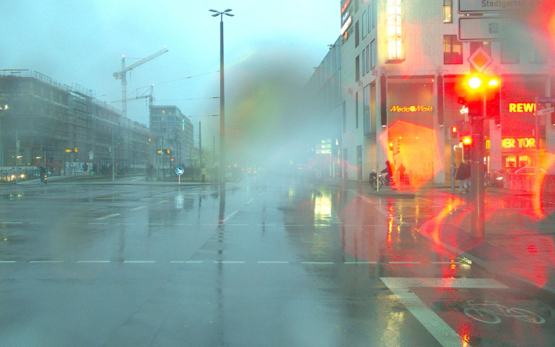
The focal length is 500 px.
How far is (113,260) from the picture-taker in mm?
8072

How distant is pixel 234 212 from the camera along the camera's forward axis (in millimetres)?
15573

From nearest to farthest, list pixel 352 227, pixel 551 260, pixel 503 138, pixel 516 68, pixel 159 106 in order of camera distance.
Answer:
1. pixel 551 260
2. pixel 159 106
3. pixel 516 68
4. pixel 503 138
5. pixel 352 227

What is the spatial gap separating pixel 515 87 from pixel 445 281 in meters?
47.3

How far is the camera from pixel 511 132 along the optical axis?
1912 inches

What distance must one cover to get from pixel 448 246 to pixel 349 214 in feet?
155

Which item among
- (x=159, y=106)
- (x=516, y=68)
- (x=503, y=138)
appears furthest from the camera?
(x=503, y=138)

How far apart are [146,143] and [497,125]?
3039cm

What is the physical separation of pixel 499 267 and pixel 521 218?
6.80 meters

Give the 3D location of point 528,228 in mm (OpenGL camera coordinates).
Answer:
(5632, -1175, -11240)

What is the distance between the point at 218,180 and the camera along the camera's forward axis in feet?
148

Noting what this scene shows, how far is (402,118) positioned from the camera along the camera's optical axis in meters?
48.4

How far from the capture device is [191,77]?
45.4m

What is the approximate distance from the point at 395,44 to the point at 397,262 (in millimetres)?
4964

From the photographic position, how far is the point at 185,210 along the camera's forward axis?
1547 inches

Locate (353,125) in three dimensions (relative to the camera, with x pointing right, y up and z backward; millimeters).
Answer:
(8475, 5154, -55971)

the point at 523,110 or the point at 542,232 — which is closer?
the point at 542,232

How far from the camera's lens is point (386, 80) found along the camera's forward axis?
45.0 meters

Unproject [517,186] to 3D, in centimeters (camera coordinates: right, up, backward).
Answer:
(1247, -63, -2606)

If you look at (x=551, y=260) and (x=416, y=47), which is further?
(x=416, y=47)

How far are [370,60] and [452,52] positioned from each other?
126 ft

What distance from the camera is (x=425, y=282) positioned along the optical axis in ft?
22.1

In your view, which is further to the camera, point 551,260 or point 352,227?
point 352,227
